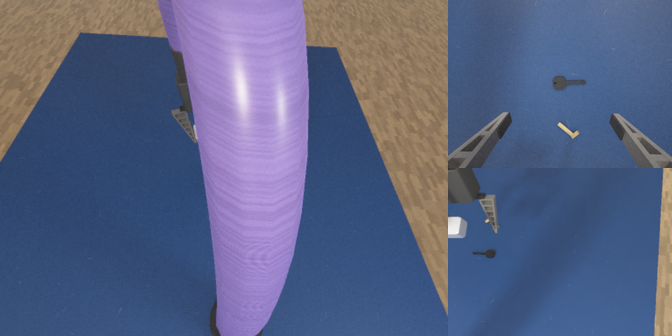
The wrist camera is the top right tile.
Question: i need the depth for the hex key near x=568, y=130
Answer: It's 18.2 cm away.

Question: distance from camera to the point at x=494, y=148?
Answer: Looks like 25.5 cm.

Question: What distance is the point at x=537, y=86 from the camera at?
Answer: Looks like 17.4 cm.

Question: The point at x=594, y=76 — depth?
Answer: Looks like 14.8 cm.

Question: The point at x=507, y=57: less than 9.9 cm from camera? Yes or no?
Answer: No

